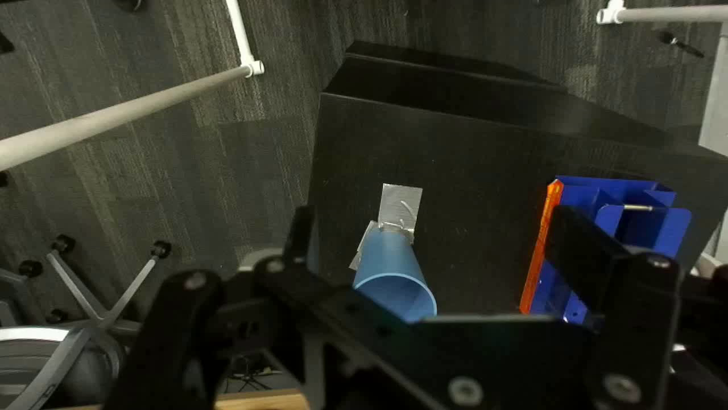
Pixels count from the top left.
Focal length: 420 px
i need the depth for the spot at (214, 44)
~4.3 ft
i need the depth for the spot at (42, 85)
~4.5 ft
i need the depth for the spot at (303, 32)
~4.2 ft
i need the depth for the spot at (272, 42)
~4.3 ft
